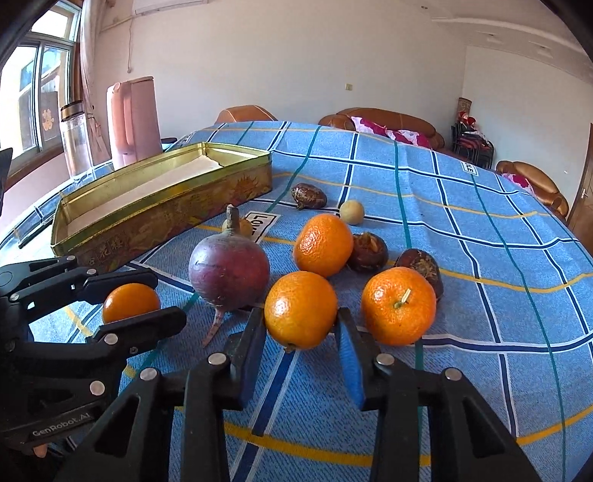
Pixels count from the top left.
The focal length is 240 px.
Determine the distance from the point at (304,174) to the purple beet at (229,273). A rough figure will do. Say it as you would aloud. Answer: ten inches
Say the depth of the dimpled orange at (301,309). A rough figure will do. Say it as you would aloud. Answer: four inches
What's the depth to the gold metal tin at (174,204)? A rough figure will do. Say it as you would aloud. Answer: eight inches
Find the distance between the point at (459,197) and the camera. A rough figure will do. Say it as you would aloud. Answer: twelve inches
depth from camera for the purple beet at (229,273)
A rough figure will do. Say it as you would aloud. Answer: five inches
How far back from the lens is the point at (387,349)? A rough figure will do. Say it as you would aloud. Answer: five inches
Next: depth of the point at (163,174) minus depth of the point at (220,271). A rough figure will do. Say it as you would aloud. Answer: nine inches
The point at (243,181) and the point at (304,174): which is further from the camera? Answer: the point at (304,174)
